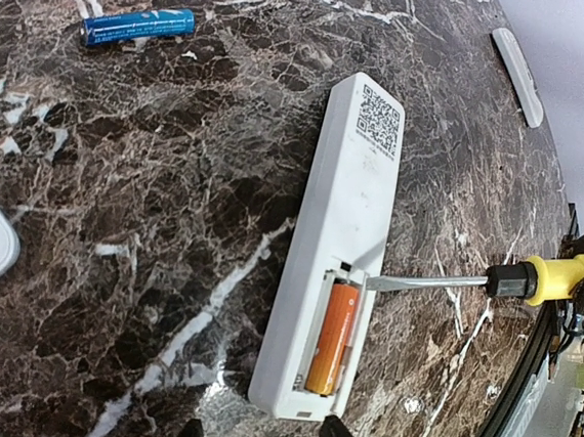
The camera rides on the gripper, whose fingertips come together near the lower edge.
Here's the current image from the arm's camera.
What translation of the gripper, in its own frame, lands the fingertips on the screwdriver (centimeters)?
right 10, up 3, forward 2
